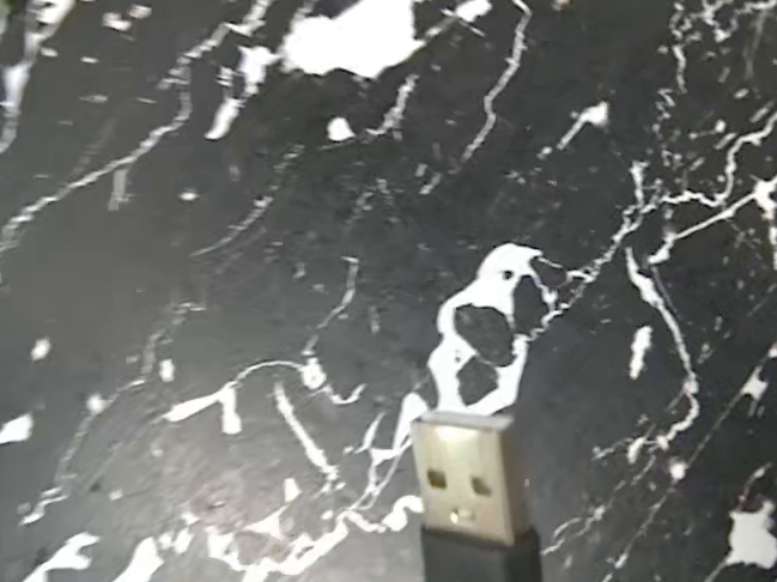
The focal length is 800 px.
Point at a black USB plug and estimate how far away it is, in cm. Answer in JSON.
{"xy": [481, 561], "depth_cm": 8.5}
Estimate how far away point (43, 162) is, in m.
0.218
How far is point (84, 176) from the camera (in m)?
0.215
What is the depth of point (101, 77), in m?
0.219
